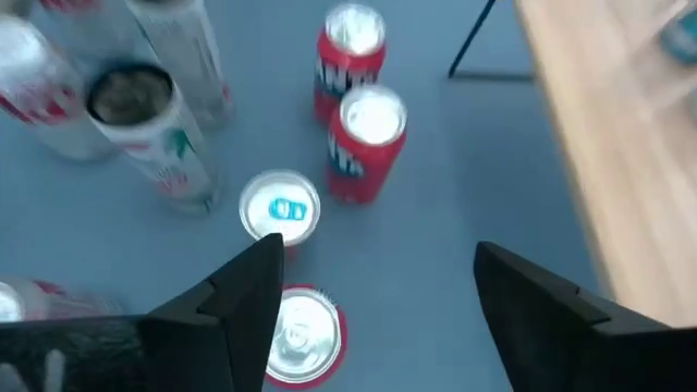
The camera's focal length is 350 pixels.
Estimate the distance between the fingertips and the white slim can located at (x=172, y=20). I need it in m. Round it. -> About 0.29 m.
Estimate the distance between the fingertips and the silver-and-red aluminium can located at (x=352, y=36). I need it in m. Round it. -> About 0.26 m.
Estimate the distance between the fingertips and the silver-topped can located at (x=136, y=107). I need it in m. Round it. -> About 0.22 m.
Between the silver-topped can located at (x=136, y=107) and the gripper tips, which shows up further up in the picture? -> The silver-topped can located at (x=136, y=107).
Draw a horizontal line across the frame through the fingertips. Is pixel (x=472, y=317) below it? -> Yes.
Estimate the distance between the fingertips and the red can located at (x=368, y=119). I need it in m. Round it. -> About 0.19 m.
